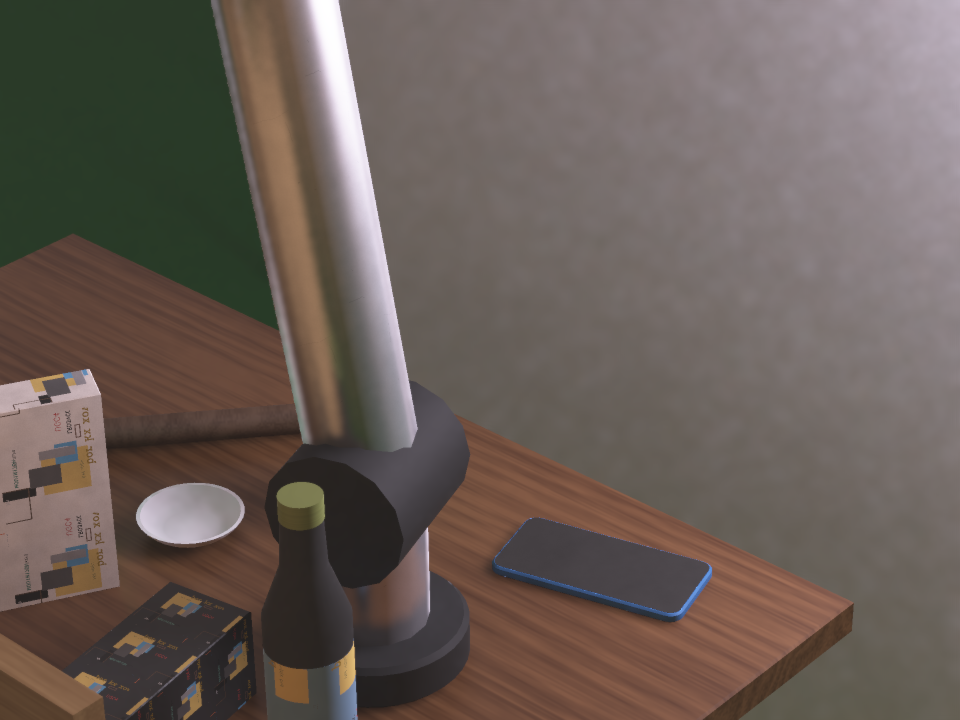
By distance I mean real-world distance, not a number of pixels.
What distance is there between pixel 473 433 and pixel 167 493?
0.262 metres

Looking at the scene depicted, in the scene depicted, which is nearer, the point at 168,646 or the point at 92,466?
the point at 168,646

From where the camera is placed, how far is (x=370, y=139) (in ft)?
8.693

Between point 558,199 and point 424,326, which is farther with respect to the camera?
point 424,326

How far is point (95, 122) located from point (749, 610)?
7.697 ft

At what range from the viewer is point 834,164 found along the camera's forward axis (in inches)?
88.77

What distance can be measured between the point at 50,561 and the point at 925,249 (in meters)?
0.765

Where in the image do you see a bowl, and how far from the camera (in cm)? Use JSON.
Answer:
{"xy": [190, 514], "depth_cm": 209.5}

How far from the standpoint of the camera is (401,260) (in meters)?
2.691

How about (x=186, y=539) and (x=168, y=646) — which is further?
(x=186, y=539)

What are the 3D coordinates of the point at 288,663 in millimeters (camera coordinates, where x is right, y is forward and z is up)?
(-124, 1744, -197)

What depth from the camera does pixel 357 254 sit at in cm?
175.7

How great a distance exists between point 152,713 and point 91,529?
0.758 feet

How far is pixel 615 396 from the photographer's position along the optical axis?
255.5 centimetres

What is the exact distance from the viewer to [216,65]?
429.9cm

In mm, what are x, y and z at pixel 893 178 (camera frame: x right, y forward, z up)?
(341, 2217, 150)

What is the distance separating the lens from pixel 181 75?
4.268 meters

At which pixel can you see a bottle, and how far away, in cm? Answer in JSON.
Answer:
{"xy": [307, 619], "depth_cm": 173.0}

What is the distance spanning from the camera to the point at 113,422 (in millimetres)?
2172
